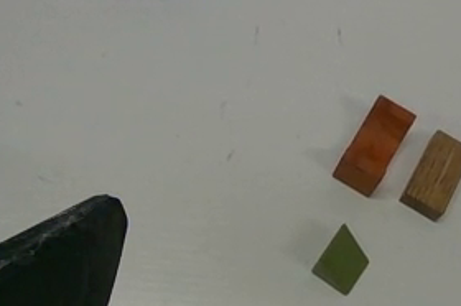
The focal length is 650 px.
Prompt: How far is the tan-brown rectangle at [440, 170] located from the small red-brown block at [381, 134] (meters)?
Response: 0.048 meters

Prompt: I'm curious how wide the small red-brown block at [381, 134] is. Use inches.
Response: 1.1 inches

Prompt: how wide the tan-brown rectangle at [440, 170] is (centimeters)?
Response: 3.0 centimeters

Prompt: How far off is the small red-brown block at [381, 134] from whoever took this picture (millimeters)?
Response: 448 millimeters

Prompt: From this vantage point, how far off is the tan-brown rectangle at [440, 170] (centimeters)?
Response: 44.7 centimeters

